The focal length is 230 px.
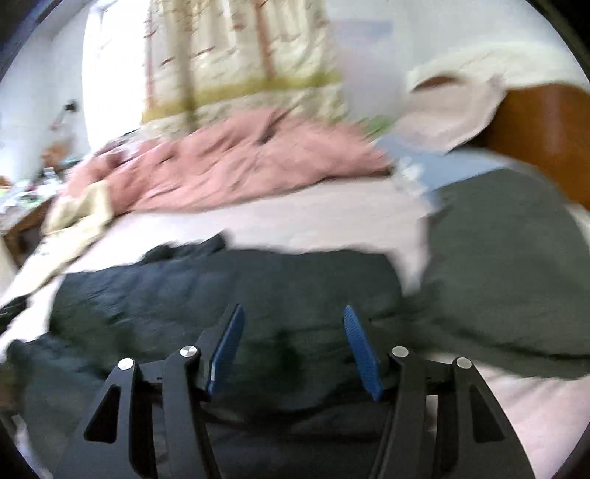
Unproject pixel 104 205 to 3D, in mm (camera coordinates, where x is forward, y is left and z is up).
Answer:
(562, 655, 148)

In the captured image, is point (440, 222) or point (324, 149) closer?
point (440, 222)

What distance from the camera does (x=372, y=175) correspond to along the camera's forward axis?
0.554m

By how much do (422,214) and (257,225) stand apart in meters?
0.330

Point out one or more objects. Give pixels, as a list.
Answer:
- headboard [546,122]

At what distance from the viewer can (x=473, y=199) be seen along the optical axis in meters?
0.225

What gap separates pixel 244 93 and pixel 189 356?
1.226m

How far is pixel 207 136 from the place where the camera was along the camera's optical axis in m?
0.682

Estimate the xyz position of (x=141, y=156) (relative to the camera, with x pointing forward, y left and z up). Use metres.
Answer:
(0.671, 0.591, 0.353)

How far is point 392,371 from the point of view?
6.5 cm

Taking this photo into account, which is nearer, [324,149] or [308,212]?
[308,212]

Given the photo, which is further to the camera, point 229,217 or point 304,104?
point 304,104

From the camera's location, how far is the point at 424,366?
6.1 centimetres

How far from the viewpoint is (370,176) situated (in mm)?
563

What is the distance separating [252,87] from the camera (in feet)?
3.055

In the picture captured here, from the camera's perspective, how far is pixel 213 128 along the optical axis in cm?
69.5

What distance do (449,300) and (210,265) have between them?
25.7cm

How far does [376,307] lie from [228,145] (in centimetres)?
71.4
